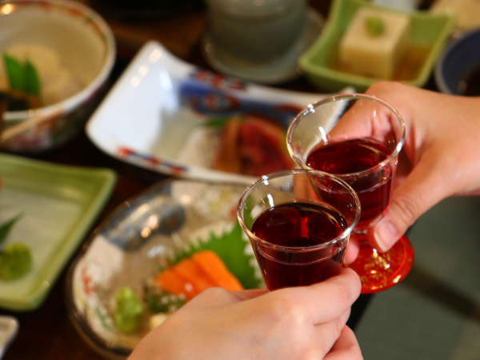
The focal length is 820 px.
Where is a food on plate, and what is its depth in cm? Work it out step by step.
Location: (187, 278)
Endpoints: (114, 320), (246, 245)
Apparent size = √((246 − 114)² + (320 − 245)²) = 152 px
Actual size ≈ 8.3 cm
Distance = focal length × actual size / apparent size = 820 × 8.3 / 152 = 44.8 cm
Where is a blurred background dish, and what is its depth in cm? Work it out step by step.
Location: (194, 121)
Endpoints: (98, 109), (329, 126)
Apparent size = √((329 − 98)² + (126 − 109)²) = 232 px
Actual size ≈ 15.4 cm
Distance = focal length × actual size / apparent size = 820 × 15.4 / 232 = 54.4 cm
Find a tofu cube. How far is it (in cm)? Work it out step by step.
Location: (374, 46)
Endpoints: (349, 70), (402, 14)
Apparent size = √((402 − 349)² + (70 − 14)²) = 77 px
Actual size ≈ 5.2 cm
Distance = focal length × actual size / apparent size = 820 × 5.2 / 77 = 55.4 cm
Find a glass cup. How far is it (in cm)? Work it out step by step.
Location: (358, 170)
Endpoints: (334, 95), (393, 284)
Apparent size = √((393 − 334)² + (284 − 95)²) = 198 px
Actual size ≈ 8.4 cm
Distance = focal length × actual size / apparent size = 820 × 8.4 / 198 = 34.8 cm
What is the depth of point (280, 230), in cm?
32.7
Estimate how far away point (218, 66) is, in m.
0.59
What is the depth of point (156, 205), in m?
0.49
